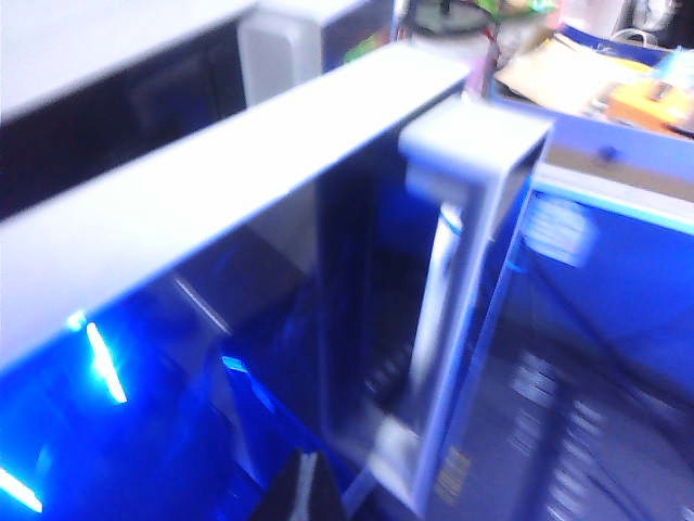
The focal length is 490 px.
camera depth of the spot at pixel [609, 439]: 24 inches
camera depth of the spot at pixel [510, 462]: 23 inches
the spot at pixel [573, 457] depth (from camera): 23 inches
camera range to the spot at pixel [221, 58]: 8 inches
